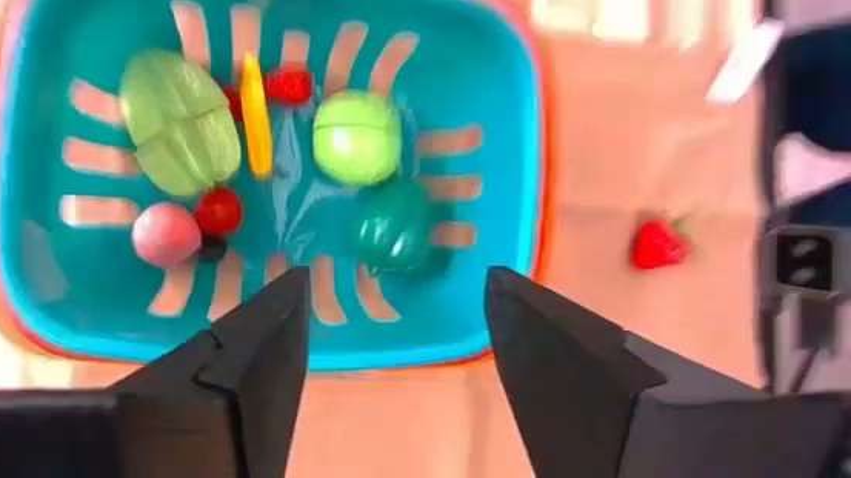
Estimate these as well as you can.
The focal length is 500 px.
Ignore everything else; how wide is the dark green ribbed toy pepper located at [397, 214]?
1. 7.5 cm
2. 4.3 cm
2. 4.3 cm
How far off is the teal basket located at [79, 285] from the dark green ribbed toy pepper located at [397, 214]?
1. 15.5 cm
2. 10.2 cm
1. 15.5 cm
